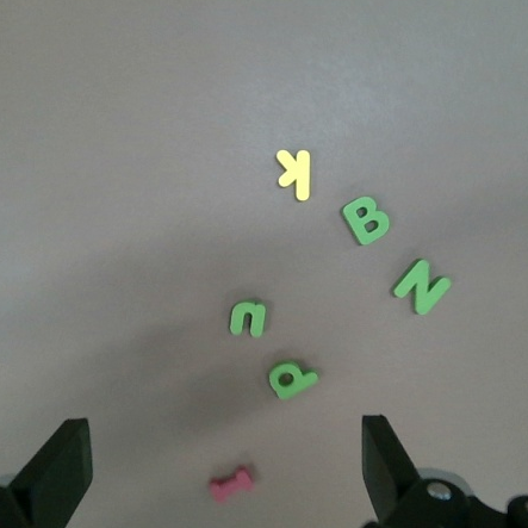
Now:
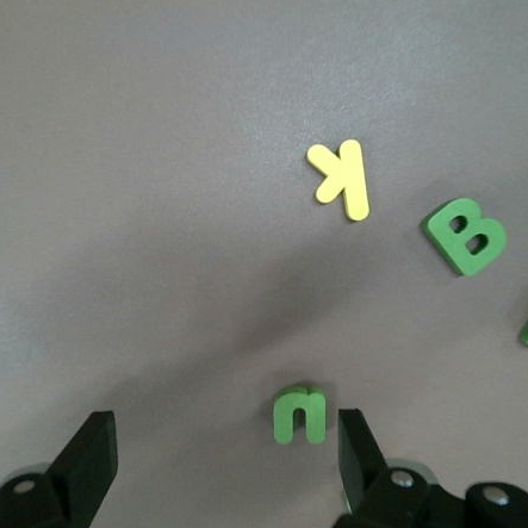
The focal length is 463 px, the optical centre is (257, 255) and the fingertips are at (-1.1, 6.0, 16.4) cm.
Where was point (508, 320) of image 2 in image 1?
[385, 277]
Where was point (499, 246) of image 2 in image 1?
[384, 229]
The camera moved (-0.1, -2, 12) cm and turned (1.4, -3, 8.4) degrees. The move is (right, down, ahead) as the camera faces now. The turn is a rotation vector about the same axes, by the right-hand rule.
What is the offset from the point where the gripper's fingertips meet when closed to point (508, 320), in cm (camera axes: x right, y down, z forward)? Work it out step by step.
Same point in image 1: (385, 277)
Lens distortion: small
Corrected for the turn = (385, 277) rotated by (-1.4, 3, -8.4) degrees = (414, 268)
Shift in x = 414 − 508 = -94 px
Pixels from centre = 414 − 257 = 157 px
Depth = (focal length × move right − pixels from centre × move ahead) / shift = (463 × (-0.1) − 157 × 12) / (-94) = (-46.3 − 1884) / (-94) = -1930.3 / (-94) = 20.5 cm
Right of the camera = (x − centre x) × depth / focal length = (508 − 257) × 20.5 / 463 = 11.1 cm
Down from the camera = (y − centre y) × depth / focal length = (320 − 255) × 20.5 / 463 = 2.9 cm
Offset = (right, down, depth) − fingertips = (11.1, 2.9, 20.5) − (-1.1, 6.0, 16.4) = (12.2, -3.1, 4.1) cm
Between the fingers? no
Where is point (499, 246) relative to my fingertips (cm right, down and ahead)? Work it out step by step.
Same point in image 1: (384, 229)
Lens distortion: small
Corrected for the turn = (384, 229) rotated by (-1.4, 3, -8.4) degrees = (406, 220)
Shift in x = 406 − 499 = -93 px
Pixels from centre = 406 − 257 = 149 px
Depth = (focal length × move right − pixels from centre × move ahead) / shift = (463 × (-0.1) − 149 × 12) / (-93) = (-46.3 − 1788) / (-93) = -1834.3 / (-93) = 19.7 cm
Right of the camera ≈ 10.4 cm
Down from the camera ≈ -0.4 cm
Offset = (right, down, depth) − fingertips = (10.4, -0.4, 19.7) − (-1.1, 6.0, 16.4) = (11.5, -6.4, 3.3) cm
Between the fingers? no
